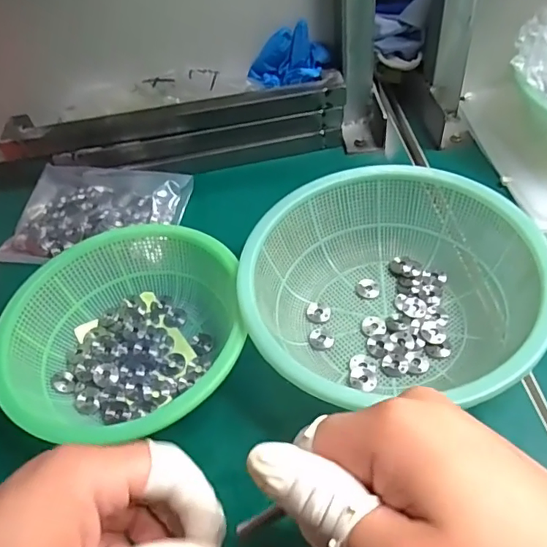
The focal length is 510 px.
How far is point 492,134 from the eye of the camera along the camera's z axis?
493 millimetres

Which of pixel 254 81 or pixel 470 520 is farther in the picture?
pixel 254 81

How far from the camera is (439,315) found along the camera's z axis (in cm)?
36.0

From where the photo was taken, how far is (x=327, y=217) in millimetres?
389

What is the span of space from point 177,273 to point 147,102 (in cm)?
20.2

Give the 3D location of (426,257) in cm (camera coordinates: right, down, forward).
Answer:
(11.6, -1.2, 39.0)

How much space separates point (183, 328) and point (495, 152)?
325mm

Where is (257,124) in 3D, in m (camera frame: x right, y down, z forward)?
(-0.016, -0.143, 0.494)

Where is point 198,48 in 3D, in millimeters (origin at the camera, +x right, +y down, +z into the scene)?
(-72, -216, 494)

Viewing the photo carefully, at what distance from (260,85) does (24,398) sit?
1.103ft

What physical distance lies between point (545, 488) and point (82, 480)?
0.167 meters

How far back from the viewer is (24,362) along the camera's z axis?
34.0cm

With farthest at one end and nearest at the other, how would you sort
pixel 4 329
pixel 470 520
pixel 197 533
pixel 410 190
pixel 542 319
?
pixel 410 190, pixel 4 329, pixel 542 319, pixel 197 533, pixel 470 520

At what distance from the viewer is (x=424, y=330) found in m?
0.352

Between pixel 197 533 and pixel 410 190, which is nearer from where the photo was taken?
pixel 197 533

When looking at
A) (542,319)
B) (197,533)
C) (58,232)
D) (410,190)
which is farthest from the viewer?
(58,232)

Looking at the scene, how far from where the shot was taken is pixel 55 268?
0.366m

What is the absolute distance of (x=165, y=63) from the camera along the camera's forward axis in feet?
1.616

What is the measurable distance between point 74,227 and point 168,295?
0.392 feet

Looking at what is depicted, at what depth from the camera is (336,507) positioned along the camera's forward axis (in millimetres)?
175

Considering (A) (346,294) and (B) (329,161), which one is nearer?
(A) (346,294)

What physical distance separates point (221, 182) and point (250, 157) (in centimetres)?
3.9

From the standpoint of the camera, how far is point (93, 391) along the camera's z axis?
1.145ft
